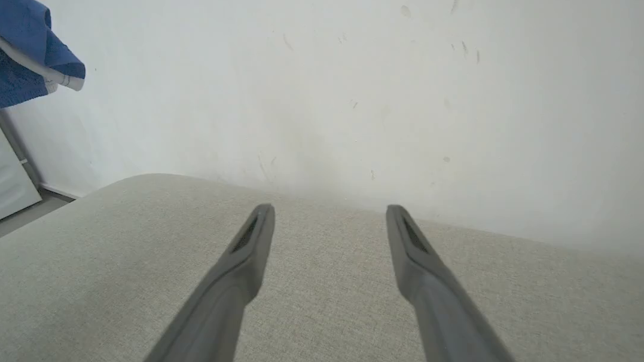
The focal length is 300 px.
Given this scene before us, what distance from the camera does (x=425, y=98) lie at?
17.13 inches

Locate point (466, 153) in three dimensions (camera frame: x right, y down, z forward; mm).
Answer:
(217, -43, 437)

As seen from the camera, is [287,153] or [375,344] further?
[287,153]

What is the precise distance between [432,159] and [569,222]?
0.704 feet

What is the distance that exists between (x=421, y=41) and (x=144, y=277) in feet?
1.485

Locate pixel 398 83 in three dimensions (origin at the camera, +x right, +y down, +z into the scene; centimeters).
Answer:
(11.5, -14.7, 44.6)

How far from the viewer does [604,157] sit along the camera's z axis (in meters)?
0.350

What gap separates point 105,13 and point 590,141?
3.222 feet

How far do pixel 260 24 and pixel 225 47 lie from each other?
3.86 inches

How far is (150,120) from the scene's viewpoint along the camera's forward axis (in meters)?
0.809

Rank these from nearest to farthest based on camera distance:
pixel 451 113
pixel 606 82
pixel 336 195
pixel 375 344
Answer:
pixel 375 344
pixel 606 82
pixel 451 113
pixel 336 195

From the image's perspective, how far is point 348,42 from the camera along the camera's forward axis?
45.9 centimetres

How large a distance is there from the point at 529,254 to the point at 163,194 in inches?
21.97

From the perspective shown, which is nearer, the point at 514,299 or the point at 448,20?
the point at 514,299

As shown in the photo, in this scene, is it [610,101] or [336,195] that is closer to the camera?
[610,101]

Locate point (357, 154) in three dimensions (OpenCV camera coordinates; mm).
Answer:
(65, -49, 533)

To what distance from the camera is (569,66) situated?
0.335m

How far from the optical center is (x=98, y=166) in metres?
1.099

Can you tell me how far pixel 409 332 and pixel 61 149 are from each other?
4.985ft

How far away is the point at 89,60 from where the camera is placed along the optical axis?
824mm

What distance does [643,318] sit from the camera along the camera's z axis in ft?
0.680

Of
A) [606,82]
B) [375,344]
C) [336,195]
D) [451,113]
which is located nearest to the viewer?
[375,344]

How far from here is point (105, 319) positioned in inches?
10.68
